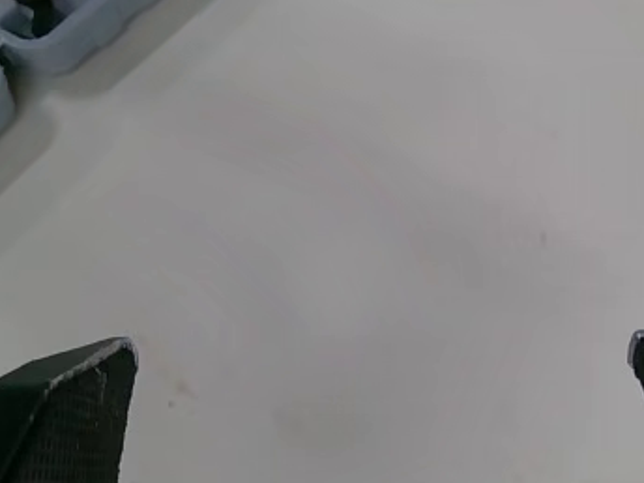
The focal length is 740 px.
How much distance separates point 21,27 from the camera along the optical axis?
297 mm

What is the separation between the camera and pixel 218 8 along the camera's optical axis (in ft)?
1.032

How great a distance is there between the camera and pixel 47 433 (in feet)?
0.231

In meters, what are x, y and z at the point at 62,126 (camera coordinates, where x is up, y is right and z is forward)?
(0.044, -0.099, 0.284)

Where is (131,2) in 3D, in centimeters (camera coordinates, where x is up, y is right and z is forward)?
(9.5, -7.6, 30.1)

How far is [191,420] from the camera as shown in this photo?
8.72 inches

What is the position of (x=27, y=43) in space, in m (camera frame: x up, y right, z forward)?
(0.074, -0.110, 0.281)

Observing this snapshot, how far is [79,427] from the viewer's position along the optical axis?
0.080 meters

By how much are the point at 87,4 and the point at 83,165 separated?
0.065 meters

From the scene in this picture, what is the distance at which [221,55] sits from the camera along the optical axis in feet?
0.985

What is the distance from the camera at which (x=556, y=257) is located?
0.805 ft

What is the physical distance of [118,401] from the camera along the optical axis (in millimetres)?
96

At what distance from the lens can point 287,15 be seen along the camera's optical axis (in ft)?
1.019
